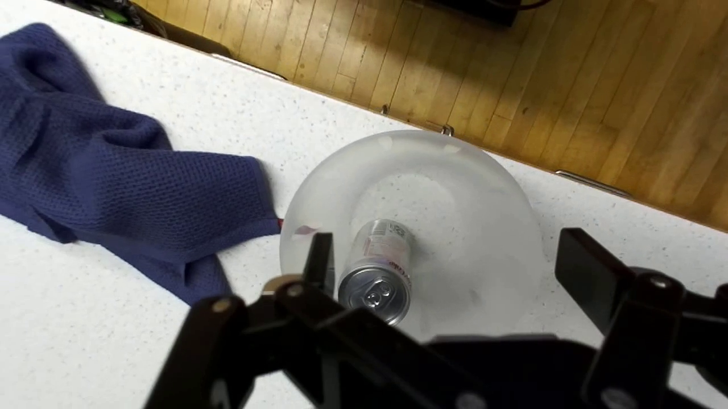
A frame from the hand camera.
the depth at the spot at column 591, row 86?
1.17 meters

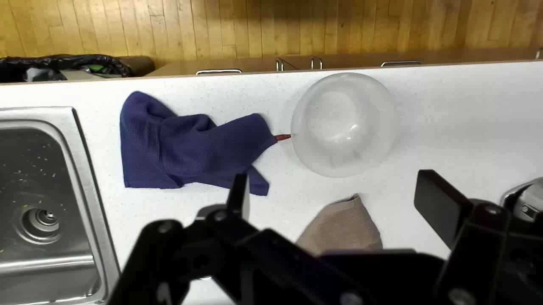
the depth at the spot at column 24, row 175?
0.72 meters

